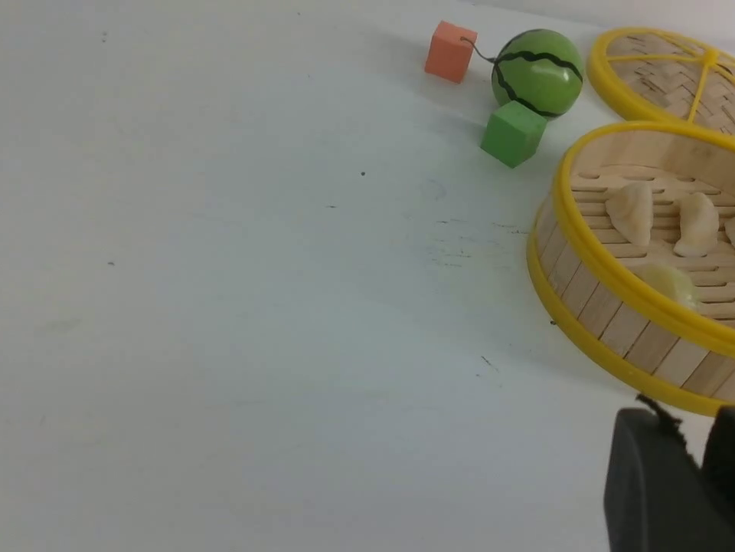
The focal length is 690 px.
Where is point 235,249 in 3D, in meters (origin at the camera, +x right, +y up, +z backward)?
(-0.083, 0.017, -0.442)

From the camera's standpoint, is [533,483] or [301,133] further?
[301,133]

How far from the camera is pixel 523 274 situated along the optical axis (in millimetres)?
473

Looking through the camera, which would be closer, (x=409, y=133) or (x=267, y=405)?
(x=267, y=405)

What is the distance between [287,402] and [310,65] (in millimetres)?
355

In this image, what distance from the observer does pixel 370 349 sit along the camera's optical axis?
404 mm

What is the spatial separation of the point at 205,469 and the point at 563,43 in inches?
17.22

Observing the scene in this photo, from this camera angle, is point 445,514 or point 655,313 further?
point 655,313

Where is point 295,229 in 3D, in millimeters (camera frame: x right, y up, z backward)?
(-47, 31, -465)

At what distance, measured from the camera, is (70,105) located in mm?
517

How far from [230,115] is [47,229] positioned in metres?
0.173

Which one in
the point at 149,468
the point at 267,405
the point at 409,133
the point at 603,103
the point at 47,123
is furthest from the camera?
the point at 603,103

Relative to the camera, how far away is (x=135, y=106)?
531 mm

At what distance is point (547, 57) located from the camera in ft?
1.823

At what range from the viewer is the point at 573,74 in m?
0.560

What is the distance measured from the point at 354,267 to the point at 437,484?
0.156 meters

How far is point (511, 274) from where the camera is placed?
18.52 inches

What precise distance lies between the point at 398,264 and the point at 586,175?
0.558 feet

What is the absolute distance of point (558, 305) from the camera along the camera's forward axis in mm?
441

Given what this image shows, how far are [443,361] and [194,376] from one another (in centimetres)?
14.1

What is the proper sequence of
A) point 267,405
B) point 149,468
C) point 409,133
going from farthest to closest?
point 409,133 → point 267,405 → point 149,468

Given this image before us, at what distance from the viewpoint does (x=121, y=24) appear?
1.996 ft

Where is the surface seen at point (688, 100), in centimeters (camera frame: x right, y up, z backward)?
(30.7, 16.8, -64.6)
